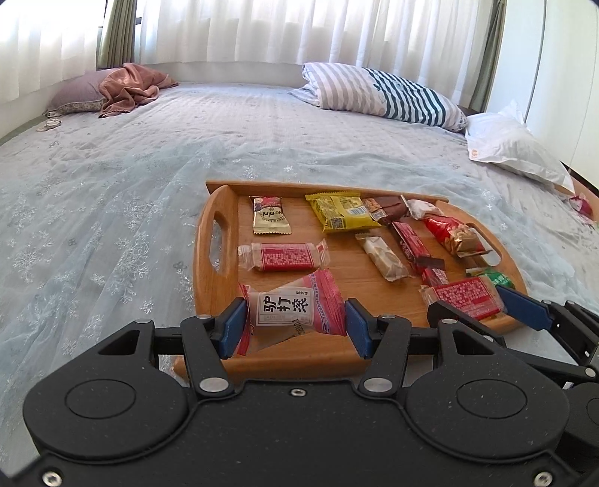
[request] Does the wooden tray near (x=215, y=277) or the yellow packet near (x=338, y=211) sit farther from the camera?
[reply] Between the wooden tray near (x=215, y=277) and the yellow packet near (x=338, y=211), the more distant from the lens is the yellow packet.
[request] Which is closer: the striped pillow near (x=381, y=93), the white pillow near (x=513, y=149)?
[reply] Of the two, the striped pillow near (x=381, y=93) and the white pillow near (x=513, y=149), the one nearest the camera is the white pillow.
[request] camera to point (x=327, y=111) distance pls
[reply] The depth of point (x=327, y=111) is 101.1 centimeters.
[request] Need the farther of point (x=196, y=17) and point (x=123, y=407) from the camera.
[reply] Given point (x=196, y=17) and point (x=123, y=407), the farther one from the lens is point (x=196, y=17).
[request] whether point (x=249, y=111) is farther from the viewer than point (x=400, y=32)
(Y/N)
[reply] N
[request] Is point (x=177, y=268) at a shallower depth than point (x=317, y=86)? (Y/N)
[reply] Y
